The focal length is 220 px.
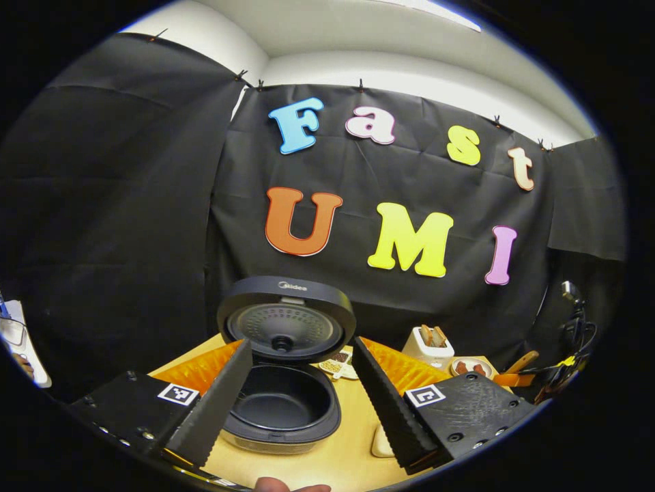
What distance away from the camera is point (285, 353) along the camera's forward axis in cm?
36.6

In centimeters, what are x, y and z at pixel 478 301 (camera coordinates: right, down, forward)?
(67.3, 27.1, 76.2)

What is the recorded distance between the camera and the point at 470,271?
78.8cm

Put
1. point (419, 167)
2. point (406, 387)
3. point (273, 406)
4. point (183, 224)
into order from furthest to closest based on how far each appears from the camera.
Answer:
point (419, 167) > point (183, 224) > point (273, 406) > point (406, 387)

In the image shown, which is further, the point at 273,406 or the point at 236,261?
the point at 236,261

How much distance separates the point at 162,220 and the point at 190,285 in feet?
1.15

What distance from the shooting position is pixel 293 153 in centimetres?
90.2

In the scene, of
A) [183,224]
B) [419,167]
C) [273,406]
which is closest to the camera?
[273,406]

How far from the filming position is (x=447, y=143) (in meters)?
0.81

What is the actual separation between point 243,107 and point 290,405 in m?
1.38

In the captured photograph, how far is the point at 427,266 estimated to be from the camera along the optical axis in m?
0.84

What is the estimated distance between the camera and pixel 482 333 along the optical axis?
731mm

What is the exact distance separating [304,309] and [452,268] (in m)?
0.78

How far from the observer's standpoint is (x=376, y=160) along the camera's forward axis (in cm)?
85.6

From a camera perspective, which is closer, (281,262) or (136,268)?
(136,268)

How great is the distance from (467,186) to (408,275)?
54.1 cm

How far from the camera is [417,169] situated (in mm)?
838

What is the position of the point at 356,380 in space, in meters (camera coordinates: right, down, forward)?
(0.093, 0.443, 0.516)

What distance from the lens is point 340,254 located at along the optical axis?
0.87 meters

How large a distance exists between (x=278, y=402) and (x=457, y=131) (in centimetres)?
133.9

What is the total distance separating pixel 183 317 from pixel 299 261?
2.030 ft

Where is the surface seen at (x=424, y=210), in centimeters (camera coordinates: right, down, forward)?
(40.7, -16.7, 84.1)

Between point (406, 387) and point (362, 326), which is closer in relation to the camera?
point (406, 387)
